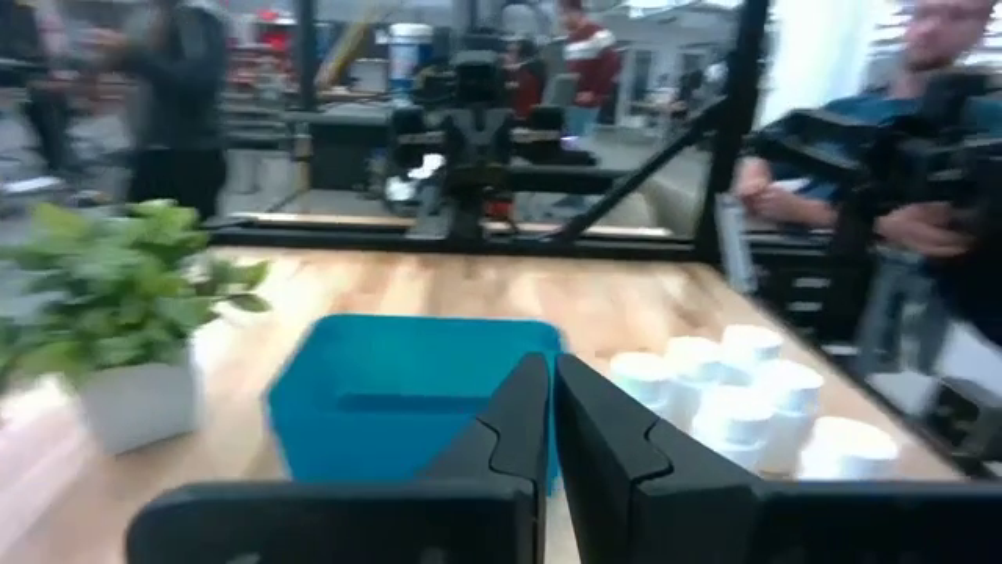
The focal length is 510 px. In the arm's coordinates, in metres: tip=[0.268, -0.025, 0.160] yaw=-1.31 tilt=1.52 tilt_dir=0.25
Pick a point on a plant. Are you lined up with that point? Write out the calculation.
Plant: pixel (133, 328)
Where the gripper would land, going straight down: below the image
Error right in the image ~ -0.222 m
Error up in the image ~ 0.168 m
Image right, in the arm's axes = (cos(yaw), sin(yaw)) = (cos(-1.31), sin(-1.31)) = (0.258, -0.966)
Image up, in the arm's axes = (-sin(yaw), cos(yaw)) = (0.966, 0.258)
Move = error right * image right + error up * image up = -0.222 * (0.258, -0.966) + 0.168 * (0.966, 0.258) = (0.105, 0.258) m
Target = tip + move = (0.268, -0.025) + (0.105, 0.258) = (0.373, 0.233) m
Distance to move = sqrt(0.105**2 + 0.258**2) = 0.279 m
Lined up (within 0.02 m)? 0.279 >= 0.02, so no
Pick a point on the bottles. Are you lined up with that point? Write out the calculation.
Bottles: pixel (735, 398)
Where the gripper would land, going straight down: below the image
Error right in the image ~ 0.142 m
Error up in the image ~ 0.170 m
Image right, in the arm's axes = (cos(yaw), sin(yaw)) = (cos(-1.31), sin(-1.31)) = (0.258, -0.966)
Image up, in the arm's axes = (-sin(yaw), cos(yaw)) = (0.966, 0.258)
Move = error right * image right + error up * image up = 0.142 * (0.258, -0.966) + 0.170 * (0.966, 0.258) = (0.201, -0.093) m
Target = tip + move = (0.268, -0.025) + (0.201, -0.093) = (0.469, -0.118) m
Distance to move = sqrt(0.201**2 + (-0.093)**2) = 0.221 m
Lined up (within 0.02 m)? 0.221 >= 0.02, so no
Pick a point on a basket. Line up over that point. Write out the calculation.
Basket: pixel (376, 398)
Where the gripper would land, going straight down: below the image
Error right in the image ~ -0.104 m
Error up in the image ~ 0.258 m
Image right, in the arm's axes = (cos(yaw), sin(yaw)) = (cos(-1.31), sin(-1.31)) = (0.258, -0.966)
Image up, in the arm's axes = (-sin(yaw), cos(yaw)) = (0.966, 0.258)
Move = error right * image right + error up * image up = -0.104 * (0.258, -0.966) + 0.258 * (0.966, 0.258) = (0.222, 0.167) m
Target = tip + move = (0.268, -0.025) + (0.222, 0.167) = (0.490, 0.142) m
Distance to move = sqrt(0.222**2 + 0.167**2) = 0.278 m
Lined up before the move (within 0.02 m)? 0.278 >= 0.02, so no
